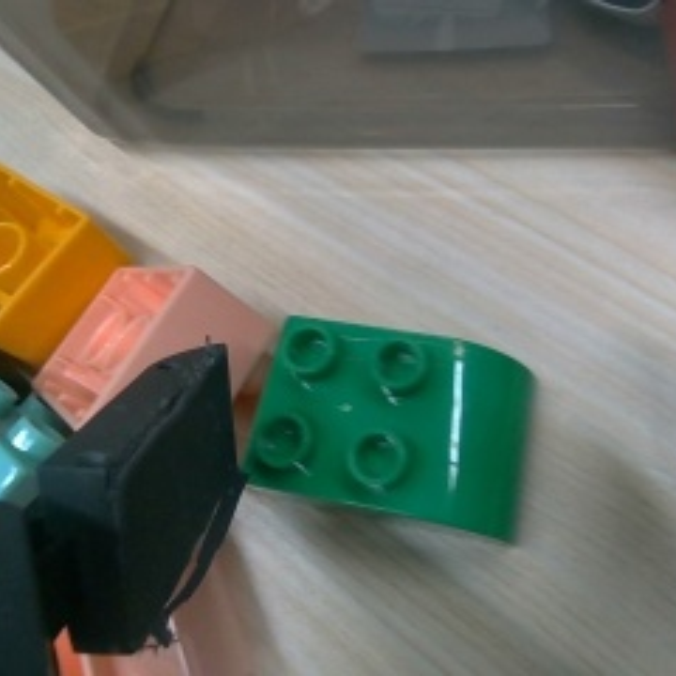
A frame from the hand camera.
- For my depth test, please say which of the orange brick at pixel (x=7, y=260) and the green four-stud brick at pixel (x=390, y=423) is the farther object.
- The more distant is the orange brick.
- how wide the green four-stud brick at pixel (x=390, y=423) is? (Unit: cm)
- 3.1 cm
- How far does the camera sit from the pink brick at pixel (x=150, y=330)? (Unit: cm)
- 9.8 cm.
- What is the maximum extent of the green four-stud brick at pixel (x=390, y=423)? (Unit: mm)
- My estimate is 50 mm.
